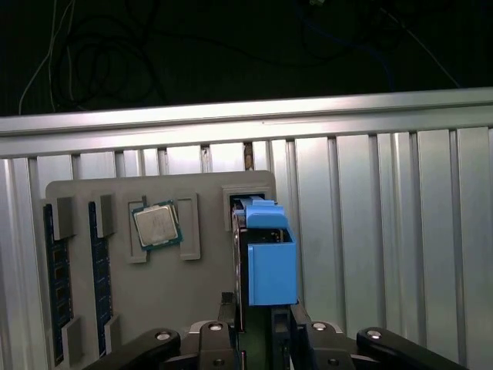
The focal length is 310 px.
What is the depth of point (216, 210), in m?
0.277
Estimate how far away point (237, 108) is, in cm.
28.3
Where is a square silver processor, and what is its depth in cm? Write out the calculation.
Location: (155, 221)
Opposite edges: (152, 206), (161, 243)
Size in the image = √((161 − 152)² + (243 − 206)²) = 38 px
True size ≈ 3.3 cm
Distance from the camera = focal length × true size / size in the image = 310 × 3.3 / 38 = 26.9 cm
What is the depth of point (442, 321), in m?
0.298
